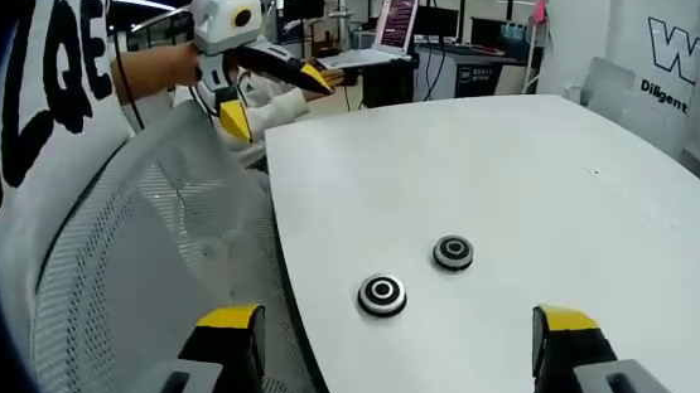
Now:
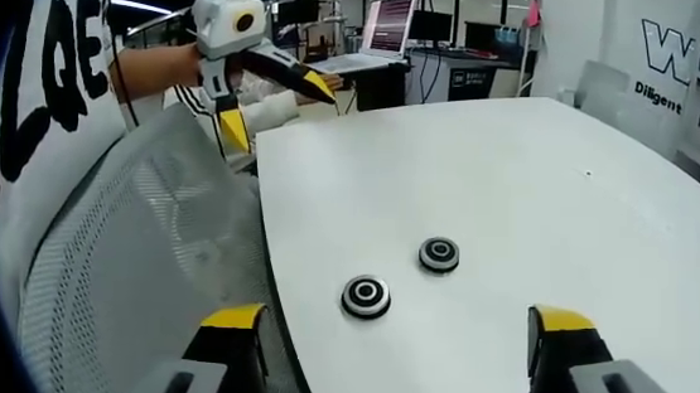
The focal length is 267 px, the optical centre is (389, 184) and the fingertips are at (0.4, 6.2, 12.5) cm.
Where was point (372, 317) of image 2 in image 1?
[388, 316]
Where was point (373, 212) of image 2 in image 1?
[386, 210]
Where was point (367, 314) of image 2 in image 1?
[384, 312]
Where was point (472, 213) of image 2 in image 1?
[483, 211]
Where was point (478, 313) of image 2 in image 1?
[490, 310]
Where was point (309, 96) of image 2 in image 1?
[311, 90]
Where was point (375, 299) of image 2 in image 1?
[391, 297]
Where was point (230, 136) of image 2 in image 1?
[232, 127]
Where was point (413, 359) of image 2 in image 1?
[428, 357]
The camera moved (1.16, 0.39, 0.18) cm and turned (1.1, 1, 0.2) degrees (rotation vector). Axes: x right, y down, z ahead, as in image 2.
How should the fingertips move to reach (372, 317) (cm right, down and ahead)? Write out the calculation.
Same point in image 1: (388, 316)
Lens distortion: too large to triangulate
Depth by eye: about 21.8 cm
Right of the camera: about -1.6 cm
Down from the camera: about 12.0 cm
From the fingertips = (right, down, depth) - fingertips = (-1.6, 12.0, 21.8) - (0.4, 6.2, 12.5) = (-2.0, 5.8, 9.3) cm
Between the fingers? no
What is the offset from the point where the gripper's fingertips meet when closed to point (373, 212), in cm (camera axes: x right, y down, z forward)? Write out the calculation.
Same point in image 1: (386, 210)
Lens distortion: small
With the camera's turn undone = (386, 210) rotated by (-1.1, -1, -0.2) degrees = (381, 215)
Parallax in x = 381 - 373 = 8 px, too small to triangulate
Depth by eye: about 35.0 cm
Right of the camera = (x - centre x) * depth / focal length = (373 - 389) * 35.0 / 267 = -2.1 cm
Down from the camera = (y - centre y) * depth / focal length = (212 - 184) * 35.0 / 267 = 3.7 cm
From the fingertips = (right, down, depth) - fingertips = (-2.1, 3.7, 35.0) - (0.4, 6.2, 12.5) = (-2.5, -2.5, 22.5) cm
Between the fingers? no
